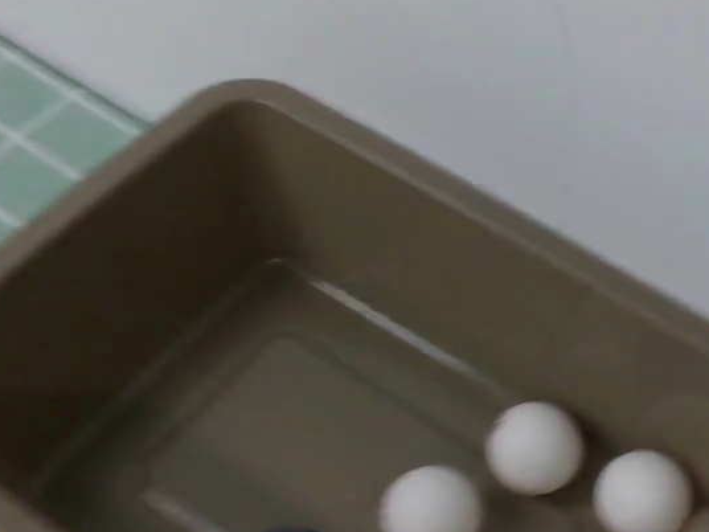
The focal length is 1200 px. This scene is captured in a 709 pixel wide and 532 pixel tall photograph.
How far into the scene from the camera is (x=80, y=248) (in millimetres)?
518

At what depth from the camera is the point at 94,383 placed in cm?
54.3

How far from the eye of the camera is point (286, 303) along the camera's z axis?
1.865ft

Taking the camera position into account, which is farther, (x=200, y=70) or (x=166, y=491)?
(x=200, y=70)

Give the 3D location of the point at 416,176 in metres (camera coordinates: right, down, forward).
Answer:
(0.025, -0.036, 0.485)

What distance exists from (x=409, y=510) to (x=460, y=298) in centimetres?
9.5

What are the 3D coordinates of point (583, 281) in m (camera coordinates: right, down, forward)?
(0.087, 0.006, 0.452)

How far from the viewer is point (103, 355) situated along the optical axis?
0.547 m

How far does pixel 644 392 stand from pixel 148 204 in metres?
0.226

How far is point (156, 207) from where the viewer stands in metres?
0.537

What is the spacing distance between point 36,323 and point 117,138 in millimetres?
146

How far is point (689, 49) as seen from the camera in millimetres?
359

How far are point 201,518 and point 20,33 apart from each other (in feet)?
0.996

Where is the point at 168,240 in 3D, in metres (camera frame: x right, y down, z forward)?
(-0.082, -0.011, 0.556)

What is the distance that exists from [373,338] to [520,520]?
0.366 feet

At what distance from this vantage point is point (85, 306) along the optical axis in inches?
21.06

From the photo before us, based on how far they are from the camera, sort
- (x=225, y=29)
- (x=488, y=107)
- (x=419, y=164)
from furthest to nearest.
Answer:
(x=225, y=29) → (x=419, y=164) → (x=488, y=107)

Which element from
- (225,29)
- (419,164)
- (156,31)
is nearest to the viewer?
(419,164)

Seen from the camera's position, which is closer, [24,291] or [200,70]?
[24,291]

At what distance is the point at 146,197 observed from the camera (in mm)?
531

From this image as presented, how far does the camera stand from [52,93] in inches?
25.76

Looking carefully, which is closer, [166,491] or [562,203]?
[562,203]

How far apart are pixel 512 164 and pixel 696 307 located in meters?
0.090
